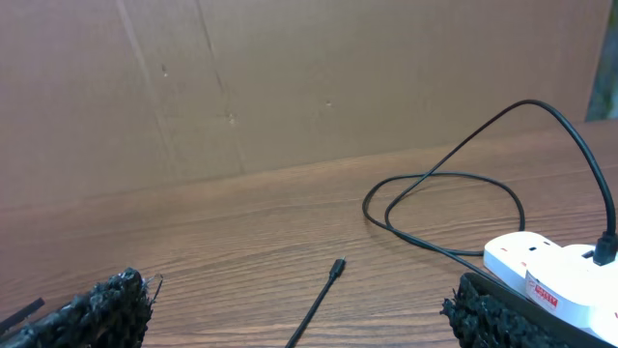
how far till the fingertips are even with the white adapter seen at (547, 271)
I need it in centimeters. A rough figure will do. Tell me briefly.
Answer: 12 centimetres forward.
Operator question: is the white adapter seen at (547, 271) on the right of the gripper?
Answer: Yep.
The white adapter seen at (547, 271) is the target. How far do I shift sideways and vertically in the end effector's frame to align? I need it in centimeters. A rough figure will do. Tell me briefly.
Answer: You'd move 19 centimetres right and 10 centimetres down.
